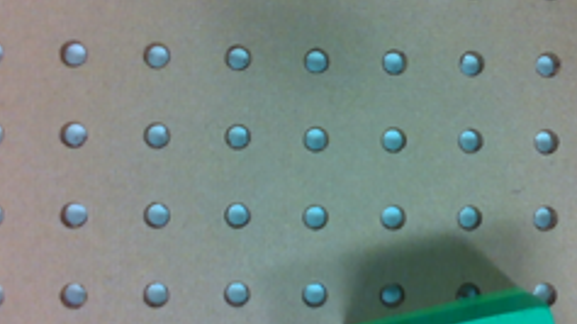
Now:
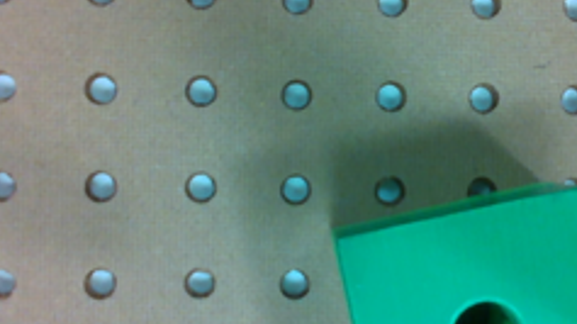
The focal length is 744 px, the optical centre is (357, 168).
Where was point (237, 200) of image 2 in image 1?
[266, 304]
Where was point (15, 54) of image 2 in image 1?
[88, 189]
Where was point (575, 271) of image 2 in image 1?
out of view
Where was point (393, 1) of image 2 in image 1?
[394, 137]
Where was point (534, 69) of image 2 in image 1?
[511, 193]
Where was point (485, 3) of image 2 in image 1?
[470, 138]
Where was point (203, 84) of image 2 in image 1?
[239, 208]
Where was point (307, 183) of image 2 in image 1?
[324, 289]
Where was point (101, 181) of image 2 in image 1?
[156, 290]
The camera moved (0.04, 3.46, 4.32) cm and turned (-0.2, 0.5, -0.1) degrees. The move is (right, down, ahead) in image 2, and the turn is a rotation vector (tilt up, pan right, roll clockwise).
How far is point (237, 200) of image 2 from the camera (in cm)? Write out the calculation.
Match in image 1: (266, 304)
Lens distortion: small
Corrected for the turn = (266, 304) rotated by (0.2, -0.5, 0.1) degrees = (259, 301)
Parallax in y = 301 - 200 = 101 px
Pixels from centre = 301 - 168 = 133 px
Depth = (focal length × move down - pixels from centre × move ahead) / parallax = (744 × 3.46 - 133 × 4.32) / 101 = (2574.24 - 574.56) / 101 = 1999.68 / 101 = 19.8 cm
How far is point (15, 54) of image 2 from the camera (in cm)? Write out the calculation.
Match in image 1: (88, 189)
Lens distortion: small
Corrected for the turn = (88, 189) rotated by (0.2, -0.5, 0.1) degrees = (81, 186)
Parallax in y = 186 - 54 = 132 px
Pixels from centre = 186 - 168 = 18 px
Depth = (focal length × move down - pixels from centre × move ahead) / parallax = (744 × 3.46 - 18 × 4.32) / 132 = (2574.24 - 77.76) / 132 = 2496.48 / 132 = 18.9 cm
